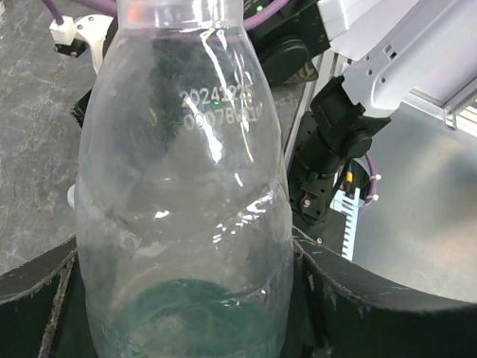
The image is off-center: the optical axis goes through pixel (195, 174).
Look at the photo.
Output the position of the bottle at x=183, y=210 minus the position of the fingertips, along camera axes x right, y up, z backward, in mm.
(-1, 11, 74)
